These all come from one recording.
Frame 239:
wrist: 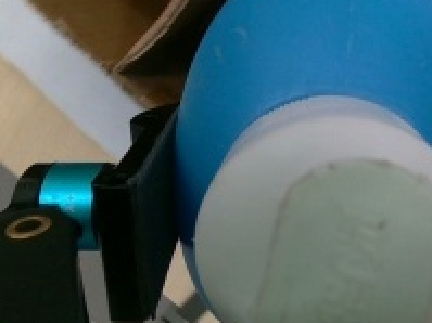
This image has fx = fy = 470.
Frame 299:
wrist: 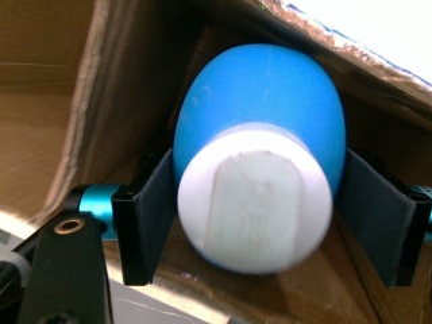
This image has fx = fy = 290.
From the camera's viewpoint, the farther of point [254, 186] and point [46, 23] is point [46, 23].
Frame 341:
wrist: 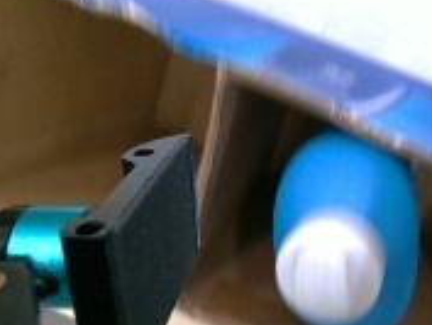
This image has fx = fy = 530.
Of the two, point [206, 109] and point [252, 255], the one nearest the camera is point [252, 255].
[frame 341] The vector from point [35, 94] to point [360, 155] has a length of 16 centimetres.
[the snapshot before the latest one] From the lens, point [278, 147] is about 6 centimetres away.
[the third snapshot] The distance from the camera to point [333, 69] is 25 centimetres.
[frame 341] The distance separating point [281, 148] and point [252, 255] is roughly 9 centimetres.
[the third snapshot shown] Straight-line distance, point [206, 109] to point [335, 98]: 19 centimetres.
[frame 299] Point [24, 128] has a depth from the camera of 16 centimetres.
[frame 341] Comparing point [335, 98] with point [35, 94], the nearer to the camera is point [335, 98].
